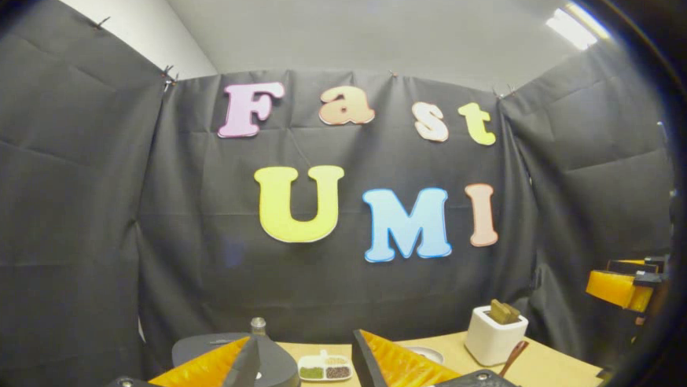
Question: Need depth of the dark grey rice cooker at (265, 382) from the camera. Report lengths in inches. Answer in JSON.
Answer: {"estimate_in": 9.4}

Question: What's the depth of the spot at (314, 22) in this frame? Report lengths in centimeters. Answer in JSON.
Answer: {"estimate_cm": 201.3}

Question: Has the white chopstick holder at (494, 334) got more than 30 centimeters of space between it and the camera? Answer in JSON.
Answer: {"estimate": true}

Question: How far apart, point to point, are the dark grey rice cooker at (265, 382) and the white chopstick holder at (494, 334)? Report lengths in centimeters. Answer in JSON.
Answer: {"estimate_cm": 58.6}

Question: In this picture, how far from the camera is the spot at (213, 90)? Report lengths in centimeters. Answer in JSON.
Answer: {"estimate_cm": 106.7}

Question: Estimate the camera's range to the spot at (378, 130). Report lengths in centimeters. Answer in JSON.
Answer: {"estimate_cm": 110.6}

